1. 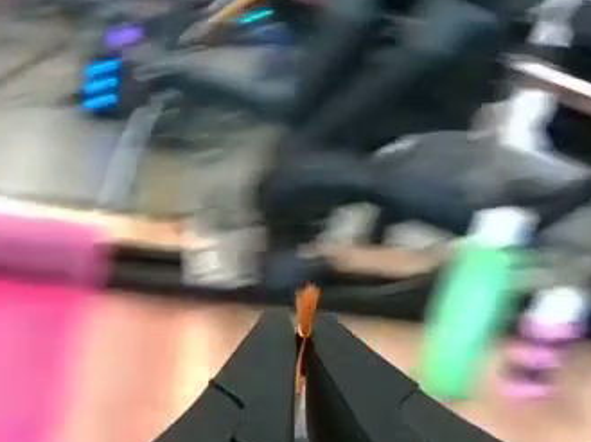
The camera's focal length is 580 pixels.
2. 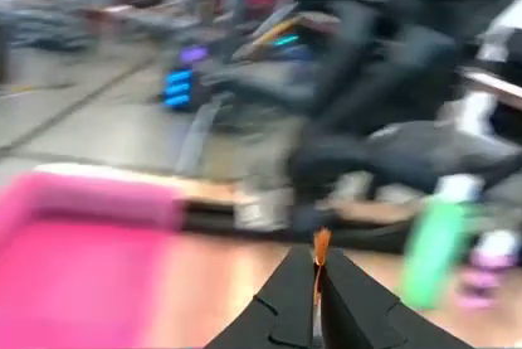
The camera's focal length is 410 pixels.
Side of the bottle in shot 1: right.
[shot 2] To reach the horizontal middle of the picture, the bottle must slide left.
